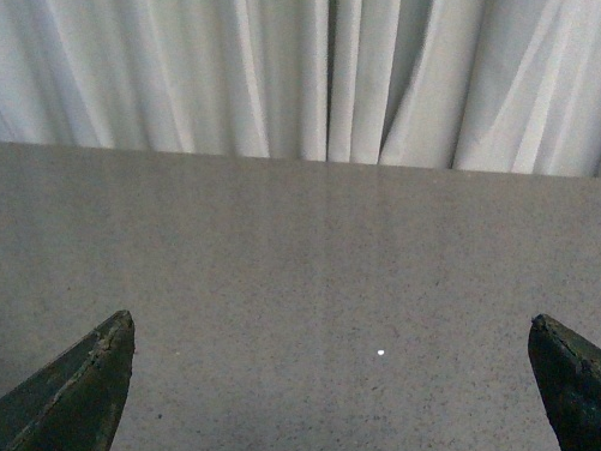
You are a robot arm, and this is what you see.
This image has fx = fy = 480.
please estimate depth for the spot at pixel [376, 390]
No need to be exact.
The camera is 0.37 m from the spot at pixel [376, 390].
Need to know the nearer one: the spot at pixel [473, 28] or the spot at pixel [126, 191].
It's the spot at pixel [473, 28].
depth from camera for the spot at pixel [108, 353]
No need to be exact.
About 0.08 m from the camera.
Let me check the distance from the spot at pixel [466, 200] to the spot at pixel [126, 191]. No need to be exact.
Approximately 0.45 m.
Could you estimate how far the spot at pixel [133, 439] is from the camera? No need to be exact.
Depth: 0.34 m.
